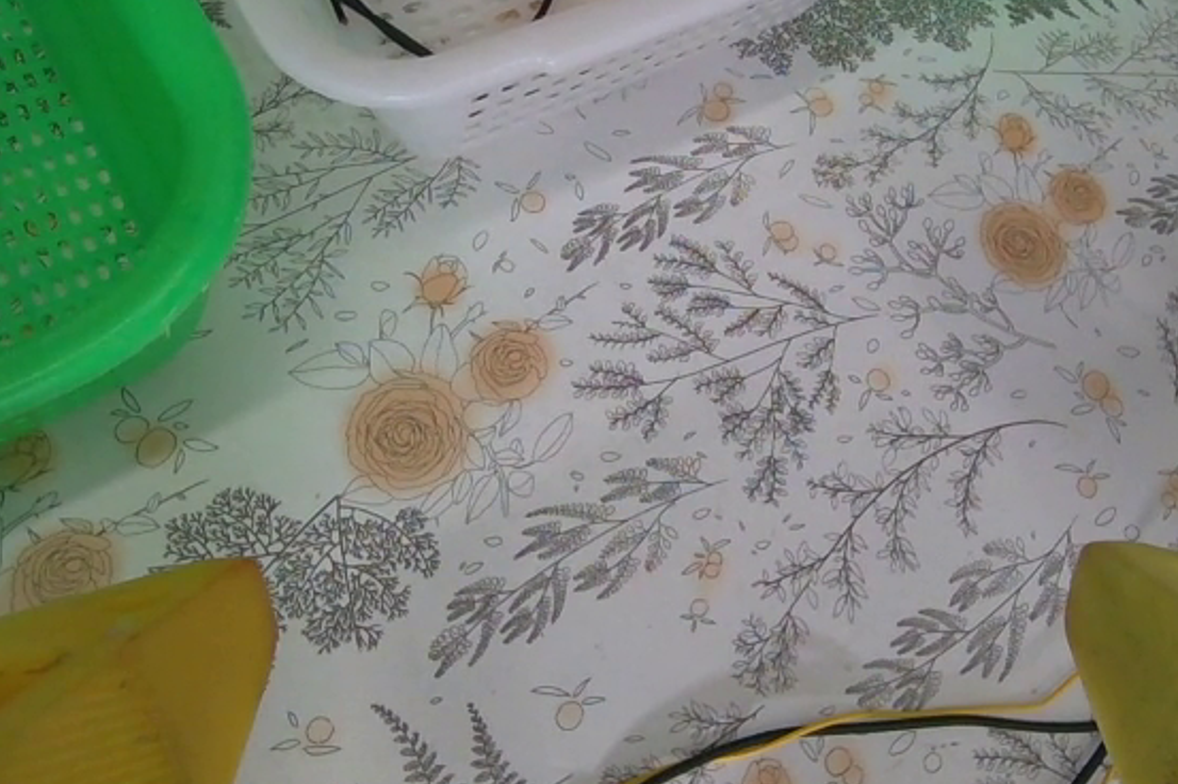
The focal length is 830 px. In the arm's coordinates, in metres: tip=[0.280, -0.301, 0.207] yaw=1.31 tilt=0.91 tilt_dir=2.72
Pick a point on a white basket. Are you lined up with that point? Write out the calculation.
White basket: at (603, 54)
Going straight down, the gripper lands at: (551, 650)
Error right in the image ≈ 0.001 m
Error up in the image ≈ 0.146 m
Image right, in the arm's axes = (cos(yaw), sin(yaw)) = (cos(1.31), sin(1.31)) = (0.258, 0.966)
Image up, in the arm's axes = (-sin(yaw), cos(yaw)) = (-0.966, 0.258)
Move = error right × image right + error up × image up = 0.001 × (0.258, 0.966) + 0.146 × (-0.966, 0.258) = (-0.141, 0.039) m
New position = tip + move = (0.280, -0.301) + (-0.141, 0.039) = (0.139, -0.262) m
Distance to move = √((-0.141)² + 0.039²) = 0.146 m
Lined up (within 0.02 m)? 0.146 ≥ 0.02, so no
